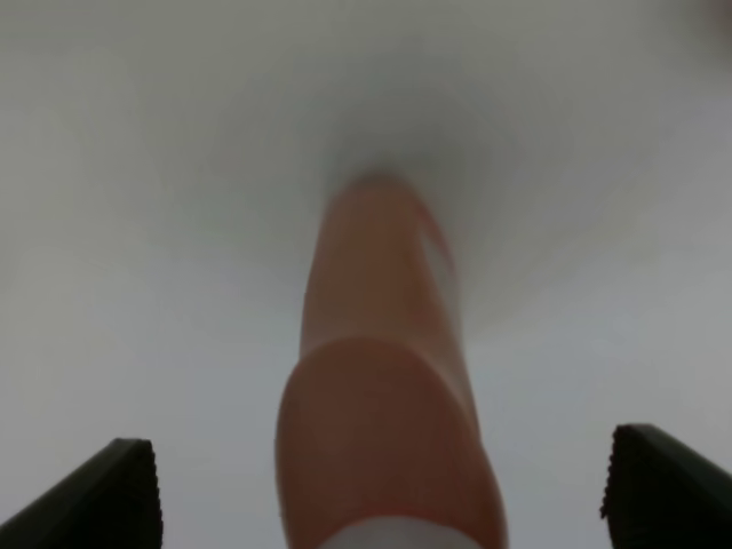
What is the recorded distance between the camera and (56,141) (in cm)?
17.3

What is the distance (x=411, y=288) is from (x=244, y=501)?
0.121 meters

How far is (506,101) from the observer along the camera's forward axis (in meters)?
0.166

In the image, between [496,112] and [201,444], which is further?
[201,444]

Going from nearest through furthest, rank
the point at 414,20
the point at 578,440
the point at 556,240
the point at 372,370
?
the point at 372,370 < the point at 414,20 < the point at 556,240 < the point at 578,440

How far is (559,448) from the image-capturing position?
210 millimetres

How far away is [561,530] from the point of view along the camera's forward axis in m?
0.225

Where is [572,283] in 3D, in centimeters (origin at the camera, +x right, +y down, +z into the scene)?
(5.5, 0.3, 18.6)

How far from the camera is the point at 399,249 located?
0.484ft

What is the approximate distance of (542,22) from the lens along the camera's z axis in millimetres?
158

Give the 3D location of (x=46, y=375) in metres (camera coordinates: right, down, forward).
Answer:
(-0.092, 0.030, 0.204)

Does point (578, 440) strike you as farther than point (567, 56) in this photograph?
Yes

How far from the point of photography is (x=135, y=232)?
18.3 cm

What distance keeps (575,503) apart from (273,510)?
0.095 metres

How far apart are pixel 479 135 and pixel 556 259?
4.0cm

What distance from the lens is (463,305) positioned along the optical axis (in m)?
0.189

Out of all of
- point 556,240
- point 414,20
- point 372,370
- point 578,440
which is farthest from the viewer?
point 578,440

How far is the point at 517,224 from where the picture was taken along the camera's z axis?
17.9cm

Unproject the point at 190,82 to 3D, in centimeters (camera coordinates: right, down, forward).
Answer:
(-4.1, -4.5, 16.6)

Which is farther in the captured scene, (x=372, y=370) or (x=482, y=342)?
(x=482, y=342)

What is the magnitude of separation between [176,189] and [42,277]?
4.7 cm

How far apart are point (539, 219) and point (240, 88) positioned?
0.265 feet
